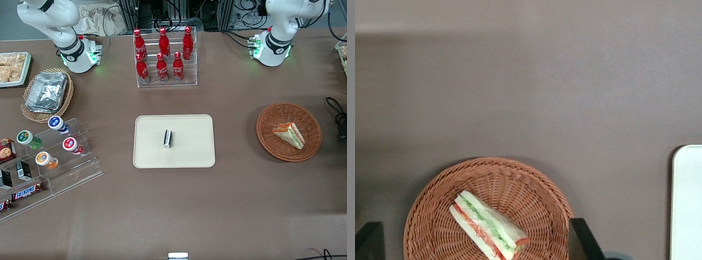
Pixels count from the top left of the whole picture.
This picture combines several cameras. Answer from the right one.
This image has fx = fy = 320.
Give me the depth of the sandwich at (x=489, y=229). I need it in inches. 19.3
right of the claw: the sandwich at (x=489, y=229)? no
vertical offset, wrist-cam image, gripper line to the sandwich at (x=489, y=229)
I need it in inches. 7.0 down
